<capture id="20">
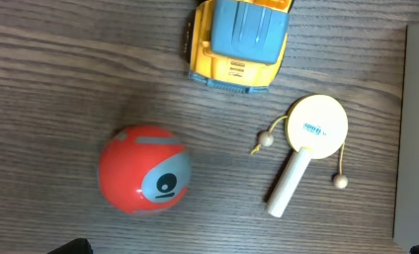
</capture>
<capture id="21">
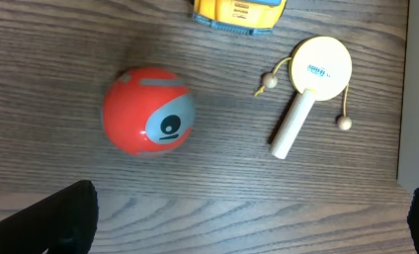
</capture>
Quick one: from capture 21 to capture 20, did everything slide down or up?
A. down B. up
A

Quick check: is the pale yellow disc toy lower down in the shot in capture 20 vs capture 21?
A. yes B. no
A

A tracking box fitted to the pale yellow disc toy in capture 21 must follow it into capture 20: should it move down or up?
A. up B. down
B

